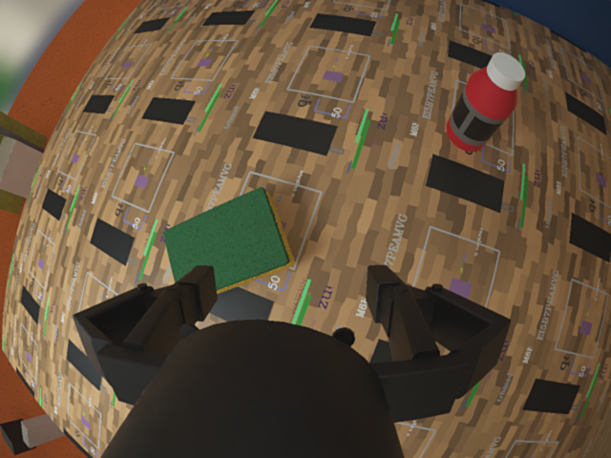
Pixel x=61, y=243 is it farther from camera than pixel x=499, y=113?
yes
Give the 3D distance separating the sponge at x=232, y=241 and the bottle at x=485, y=103.
9.7 inches
Is the distance from the camera to the bottle at x=485, y=103 smaller than the distance from the camera to pixel x=267, y=136?
yes
farther from camera: the sponge at x=232, y=241 than pixel x=41, y=176?
no
For this photo, is pixel x=495, y=268 or pixel x=16, y=227 closer to the camera?
pixel x=495, y=268
What is the distance between the camera and pixel x=478, y=441?
7.7 inches
